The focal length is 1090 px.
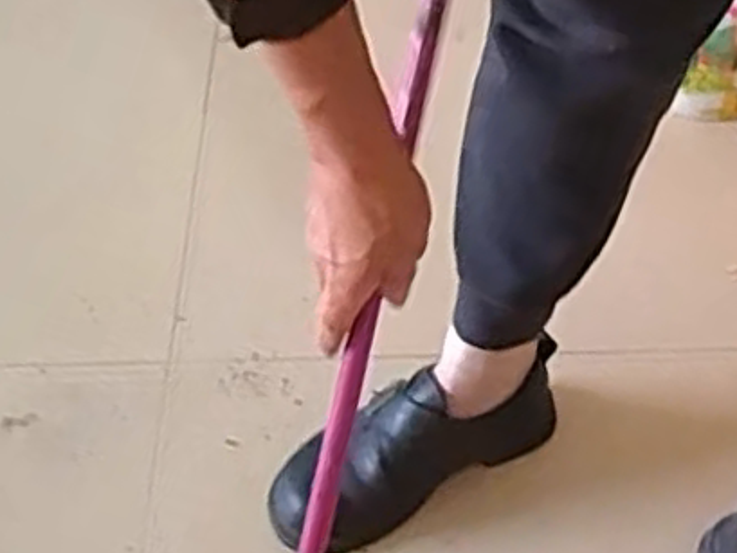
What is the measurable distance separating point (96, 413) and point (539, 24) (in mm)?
556

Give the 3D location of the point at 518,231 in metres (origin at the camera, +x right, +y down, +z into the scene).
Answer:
(0.102, -0.031, 0.745)

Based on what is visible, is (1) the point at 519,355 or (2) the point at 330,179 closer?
(2) the point at 330,179

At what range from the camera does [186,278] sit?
1.084 meters

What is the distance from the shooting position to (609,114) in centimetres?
66.2

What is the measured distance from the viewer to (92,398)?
3.223 feet

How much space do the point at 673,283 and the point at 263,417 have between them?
544 millimetres

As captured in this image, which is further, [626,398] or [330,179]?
[626,398]

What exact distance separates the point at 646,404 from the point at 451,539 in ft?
0.716

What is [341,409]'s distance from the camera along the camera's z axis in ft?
2.065

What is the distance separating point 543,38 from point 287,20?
0.700 ft

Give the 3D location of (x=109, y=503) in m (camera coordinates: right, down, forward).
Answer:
(-0.210, 0.186, 0.910)

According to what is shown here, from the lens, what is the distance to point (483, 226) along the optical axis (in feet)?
2.507

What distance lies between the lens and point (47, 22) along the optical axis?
1.745 m

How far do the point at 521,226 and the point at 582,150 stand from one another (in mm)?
78

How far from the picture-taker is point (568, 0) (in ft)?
1.944

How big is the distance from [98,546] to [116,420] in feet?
0.413

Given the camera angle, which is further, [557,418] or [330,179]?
[557,418]

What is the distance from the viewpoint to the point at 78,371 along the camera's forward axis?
100.0 cm

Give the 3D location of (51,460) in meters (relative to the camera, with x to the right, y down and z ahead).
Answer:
(-0.263, 0.155, 0.941)

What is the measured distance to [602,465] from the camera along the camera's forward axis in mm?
903
